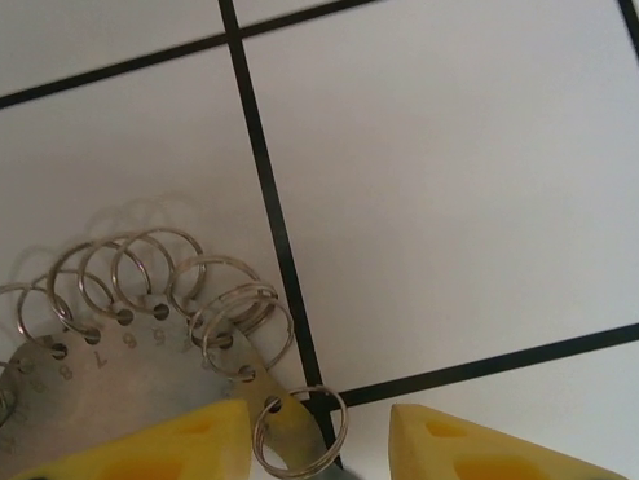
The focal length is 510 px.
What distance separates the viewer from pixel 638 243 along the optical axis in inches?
4.84

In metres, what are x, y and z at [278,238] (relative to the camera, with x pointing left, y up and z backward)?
(0.010, 0.000, -0.131)

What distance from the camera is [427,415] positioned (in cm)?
8.5

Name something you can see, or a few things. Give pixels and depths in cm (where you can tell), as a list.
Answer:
- white tiled desk (457,162): 12.9 cm
- keyring (124,316)

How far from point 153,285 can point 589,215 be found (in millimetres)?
110

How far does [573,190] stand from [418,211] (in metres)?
0.038

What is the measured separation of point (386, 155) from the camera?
0.430 ft

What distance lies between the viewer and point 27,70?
0.144 meters

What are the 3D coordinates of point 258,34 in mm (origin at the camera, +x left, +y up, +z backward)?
(17, 56, -139)

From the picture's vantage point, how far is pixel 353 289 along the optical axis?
128 millimetres

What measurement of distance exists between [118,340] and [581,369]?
4.47 inches

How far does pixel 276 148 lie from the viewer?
0.440 ft

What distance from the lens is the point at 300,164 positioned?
0.133 meters

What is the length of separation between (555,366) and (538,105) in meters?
0.064

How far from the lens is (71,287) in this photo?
0.134 metres
